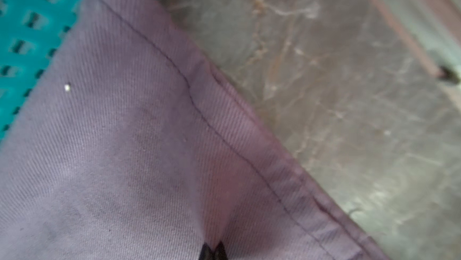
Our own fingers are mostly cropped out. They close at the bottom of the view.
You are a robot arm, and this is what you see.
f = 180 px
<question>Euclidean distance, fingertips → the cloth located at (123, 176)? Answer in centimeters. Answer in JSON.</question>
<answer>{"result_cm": 6.1}</answer>
